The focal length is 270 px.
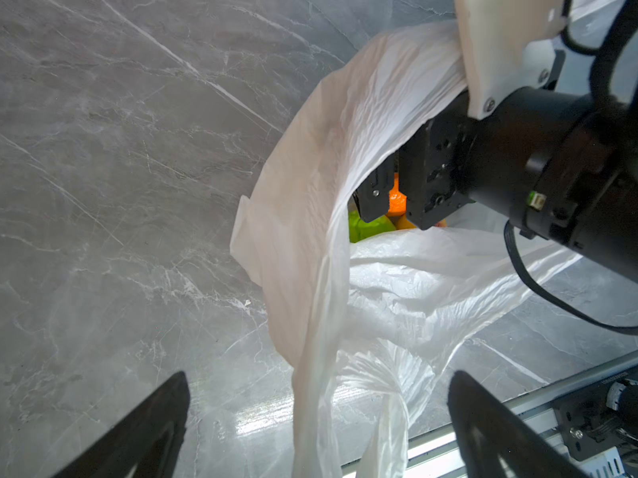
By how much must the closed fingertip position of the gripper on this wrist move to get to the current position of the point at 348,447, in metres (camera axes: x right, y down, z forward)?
(0.033, 0.177, 0.217)

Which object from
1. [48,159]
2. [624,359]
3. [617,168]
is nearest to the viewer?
[617,168]

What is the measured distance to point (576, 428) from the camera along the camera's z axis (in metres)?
0.349

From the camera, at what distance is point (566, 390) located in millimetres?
358

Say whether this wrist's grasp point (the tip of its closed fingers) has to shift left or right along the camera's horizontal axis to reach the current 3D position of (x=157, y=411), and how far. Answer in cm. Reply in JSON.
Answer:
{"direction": "left", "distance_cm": 4.7}

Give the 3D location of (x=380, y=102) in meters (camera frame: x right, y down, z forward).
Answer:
(0.029, -0.060, 0.124)

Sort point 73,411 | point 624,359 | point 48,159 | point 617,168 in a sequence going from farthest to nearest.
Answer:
point 624,359
point 48,159
point 73,411
point 617,168

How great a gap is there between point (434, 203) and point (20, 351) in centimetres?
42.2

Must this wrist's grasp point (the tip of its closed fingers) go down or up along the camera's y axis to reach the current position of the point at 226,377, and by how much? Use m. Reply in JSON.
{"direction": "down", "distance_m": 0.098}

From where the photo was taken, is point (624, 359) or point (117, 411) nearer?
point (117, 411)

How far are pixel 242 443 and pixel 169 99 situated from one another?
0.396 metres

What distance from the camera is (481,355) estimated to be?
349mm

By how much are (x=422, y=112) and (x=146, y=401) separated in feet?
0.473

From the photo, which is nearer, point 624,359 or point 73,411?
point 73,411

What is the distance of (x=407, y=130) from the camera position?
123 millimetres

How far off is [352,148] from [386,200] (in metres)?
0.047

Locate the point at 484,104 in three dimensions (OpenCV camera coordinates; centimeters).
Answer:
(7.7, -5.8, 12.2)

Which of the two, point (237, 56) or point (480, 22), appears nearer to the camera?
point (480, 22)

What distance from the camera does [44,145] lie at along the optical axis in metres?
0.315

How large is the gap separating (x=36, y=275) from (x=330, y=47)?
44.8 centimetres

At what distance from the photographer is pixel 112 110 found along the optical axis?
1.084 ft

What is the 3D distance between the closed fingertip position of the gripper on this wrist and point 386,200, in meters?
0.106

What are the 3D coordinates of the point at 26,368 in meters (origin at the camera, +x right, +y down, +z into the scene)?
(-0.306, 0.127, 0.285)

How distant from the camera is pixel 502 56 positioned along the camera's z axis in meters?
0.116

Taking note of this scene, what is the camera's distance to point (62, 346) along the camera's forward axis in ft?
0.957

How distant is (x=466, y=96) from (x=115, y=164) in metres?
0.371

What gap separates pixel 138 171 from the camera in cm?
32.5
